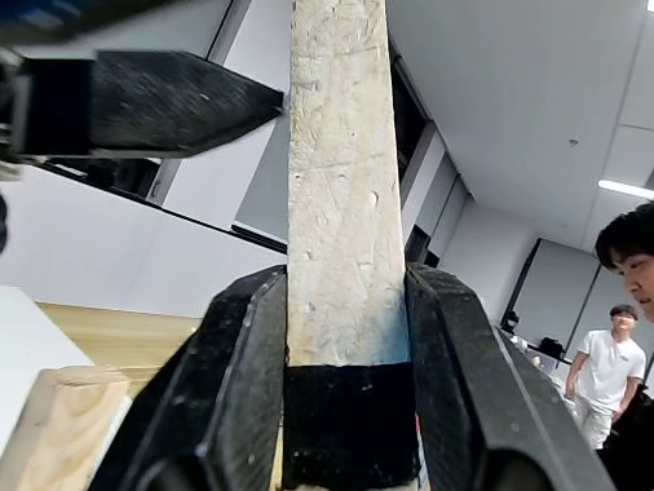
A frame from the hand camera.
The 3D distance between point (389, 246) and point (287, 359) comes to 3.5 centimeters.
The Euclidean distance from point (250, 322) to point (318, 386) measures 2.7 centimeters.
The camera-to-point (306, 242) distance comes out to 9.3 centimeters.
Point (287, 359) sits 8.5 centimeters from the camera.
